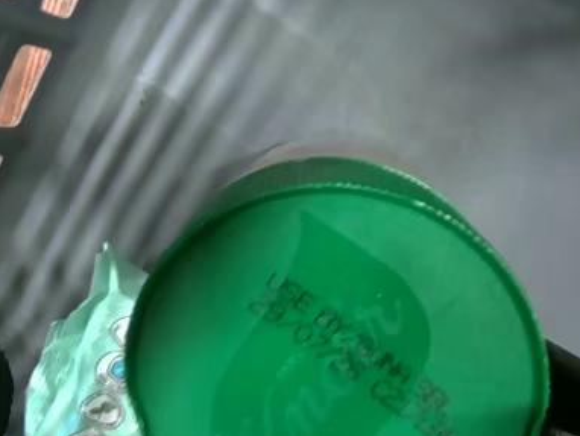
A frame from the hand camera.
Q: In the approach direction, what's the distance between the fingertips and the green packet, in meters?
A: 0.035 meters.
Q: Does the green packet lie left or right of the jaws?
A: Left.
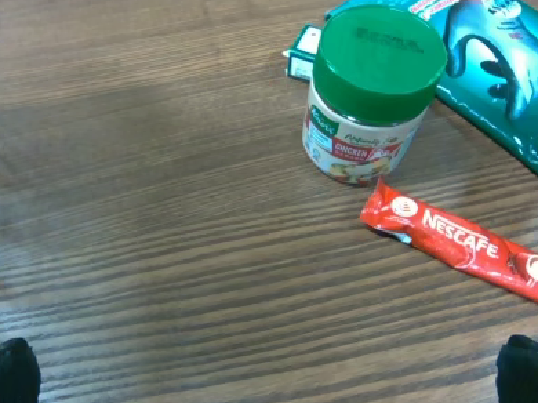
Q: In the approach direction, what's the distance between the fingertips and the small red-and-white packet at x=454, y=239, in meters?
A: 0.148 meters.
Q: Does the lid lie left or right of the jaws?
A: Right.
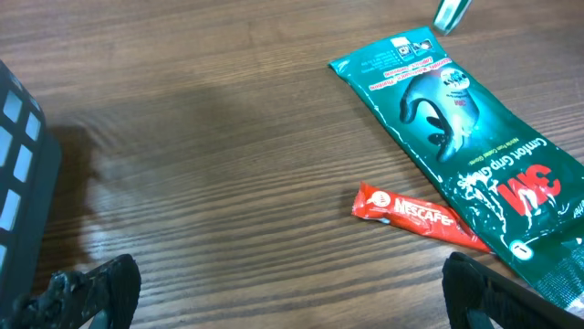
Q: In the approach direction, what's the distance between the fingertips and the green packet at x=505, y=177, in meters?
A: 0.160 meters.
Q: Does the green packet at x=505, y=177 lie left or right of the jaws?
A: Right.
